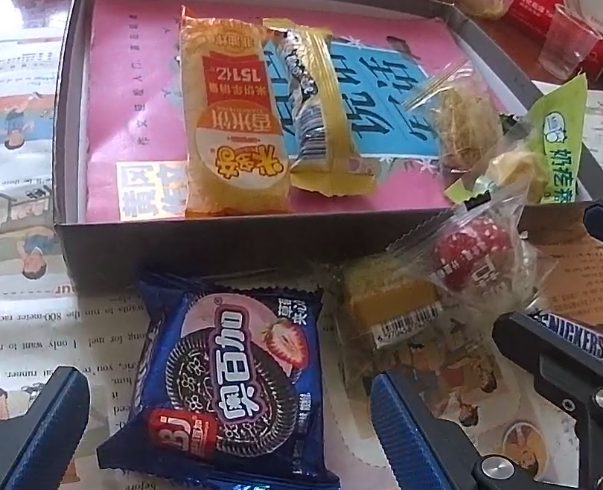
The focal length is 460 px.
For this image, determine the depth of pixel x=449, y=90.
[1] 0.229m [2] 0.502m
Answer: [1] 0.229m
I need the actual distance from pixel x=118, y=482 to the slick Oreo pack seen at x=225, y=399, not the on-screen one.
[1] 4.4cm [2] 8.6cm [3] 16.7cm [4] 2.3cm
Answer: [1] 4.4cm
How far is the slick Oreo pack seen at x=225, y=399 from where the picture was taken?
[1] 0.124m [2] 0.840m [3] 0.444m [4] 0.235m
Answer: [1] 0.124m
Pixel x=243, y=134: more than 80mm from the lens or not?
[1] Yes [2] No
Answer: [1] Yes
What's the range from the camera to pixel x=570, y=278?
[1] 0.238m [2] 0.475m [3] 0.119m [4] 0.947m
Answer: [1] 0.238m
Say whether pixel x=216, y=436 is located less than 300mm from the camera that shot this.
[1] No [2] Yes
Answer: [2] Yes
